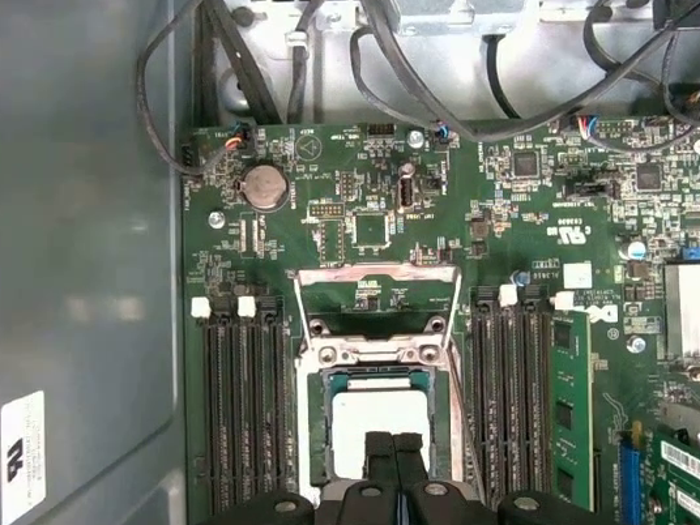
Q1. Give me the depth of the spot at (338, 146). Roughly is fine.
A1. The range from the camera to the spot at (338, 146) is 0.24m.

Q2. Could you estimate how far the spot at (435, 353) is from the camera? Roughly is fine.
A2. The spot at (435, 353) lies at roughly 0.23m from the camera.

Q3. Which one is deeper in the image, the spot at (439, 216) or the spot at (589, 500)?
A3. In this photo, of the spot at (589, 500) and the spot at (439, 216), the more distant one is the spot at (439, 216).

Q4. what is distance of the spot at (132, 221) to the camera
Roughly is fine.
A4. From the lens, the spot at (132, 221) is about 0.20m away.

